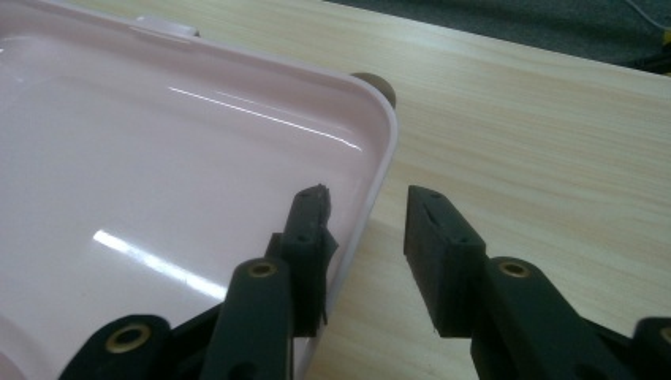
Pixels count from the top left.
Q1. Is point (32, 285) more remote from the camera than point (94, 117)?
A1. Nope.

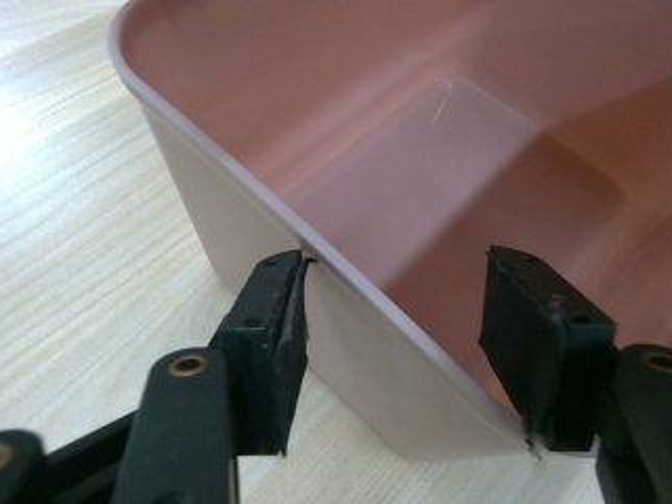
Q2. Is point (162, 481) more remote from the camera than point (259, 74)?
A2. Nope.

